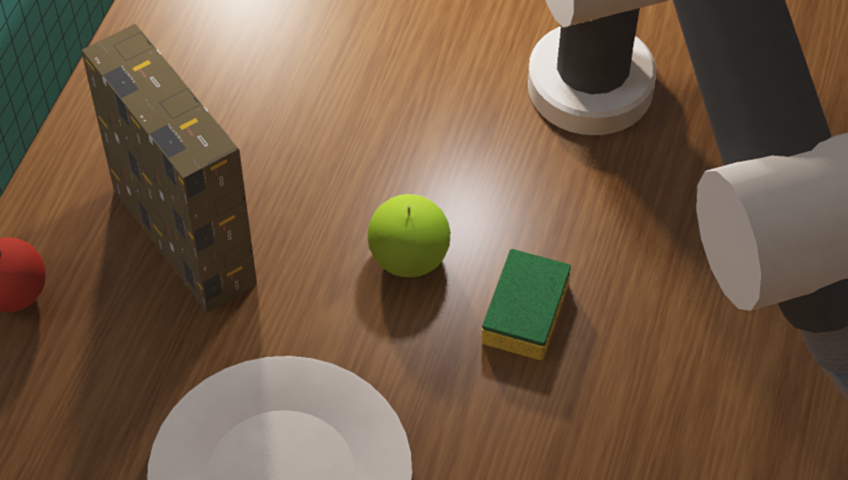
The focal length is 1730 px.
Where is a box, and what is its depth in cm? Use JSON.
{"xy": [172, 166], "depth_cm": 143.1}
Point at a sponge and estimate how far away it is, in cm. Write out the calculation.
Pixel: (526, 304)
Edge pixels: (509, 351), (541, 256)
Size in pixels = sqrt((541 - 509)^2 + (351 - 256)^2) = 100 px
Actual size: about 9.6 cm
Depth = focal length * actual size / size in pixels = 1730 * 9.6 / 100 = 166.1 cm
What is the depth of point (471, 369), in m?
1.557
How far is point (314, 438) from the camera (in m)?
1.511
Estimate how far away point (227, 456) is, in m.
1.500
